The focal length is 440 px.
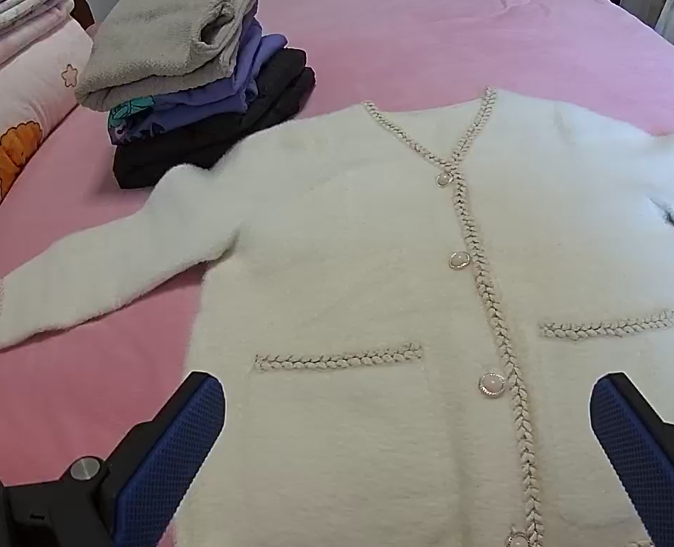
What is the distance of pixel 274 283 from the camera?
0.444 metres

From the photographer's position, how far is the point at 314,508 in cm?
30.3

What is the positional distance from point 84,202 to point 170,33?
0.307m

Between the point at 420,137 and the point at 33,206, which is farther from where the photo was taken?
the point at 33,206

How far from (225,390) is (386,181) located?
299 mm

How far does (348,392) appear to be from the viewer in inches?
13.94

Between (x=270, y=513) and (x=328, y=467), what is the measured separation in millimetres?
62

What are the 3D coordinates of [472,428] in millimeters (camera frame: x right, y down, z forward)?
(101, 120, 310)

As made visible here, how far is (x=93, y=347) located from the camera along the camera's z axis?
1.449 feet

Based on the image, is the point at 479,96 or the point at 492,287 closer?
the point at 492,287

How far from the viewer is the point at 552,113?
1.773ft

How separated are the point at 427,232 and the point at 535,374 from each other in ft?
0.625

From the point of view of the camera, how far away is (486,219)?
449 millimetres

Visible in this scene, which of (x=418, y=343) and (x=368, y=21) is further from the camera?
(x=368, y=21)

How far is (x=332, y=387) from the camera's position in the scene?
0.360 m

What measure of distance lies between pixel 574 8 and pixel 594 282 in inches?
35.84

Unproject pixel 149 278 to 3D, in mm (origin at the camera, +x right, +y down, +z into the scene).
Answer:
(-218, 8, 475)

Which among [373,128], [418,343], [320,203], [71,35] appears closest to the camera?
[418,343]

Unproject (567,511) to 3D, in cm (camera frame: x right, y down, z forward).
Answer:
(16.6, 18.5, 26.3)

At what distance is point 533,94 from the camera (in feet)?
1.978

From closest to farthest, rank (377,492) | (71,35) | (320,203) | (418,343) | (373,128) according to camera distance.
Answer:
(377,492)
(418,343)
(320,203)
(373,128)
(71,35)

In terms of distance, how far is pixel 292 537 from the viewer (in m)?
0.293

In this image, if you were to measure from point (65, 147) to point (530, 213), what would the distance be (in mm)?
902
